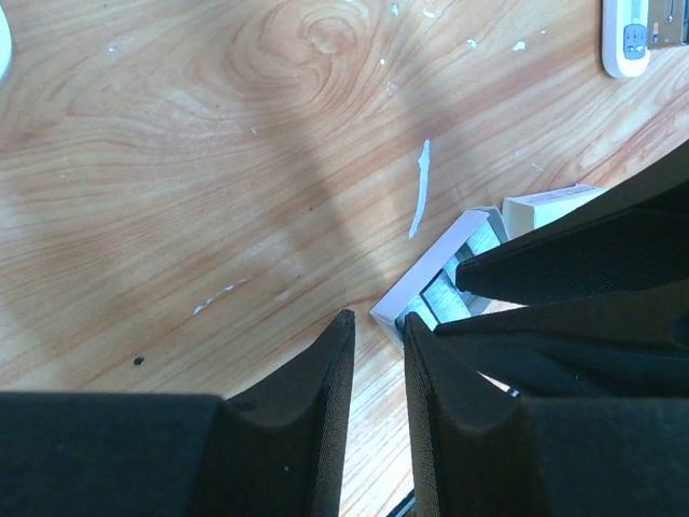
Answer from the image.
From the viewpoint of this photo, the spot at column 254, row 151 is 12.7 centimetres away.
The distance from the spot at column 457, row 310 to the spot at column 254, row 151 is 8.7 centimetres.
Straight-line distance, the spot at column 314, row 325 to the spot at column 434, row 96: 8.6 centimetres.
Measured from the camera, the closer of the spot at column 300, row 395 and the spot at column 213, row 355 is the spot at column 300, row 395.
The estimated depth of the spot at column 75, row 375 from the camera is 11.5 centimetres.
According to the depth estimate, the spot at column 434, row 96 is 15.6 centimetres from the camera.
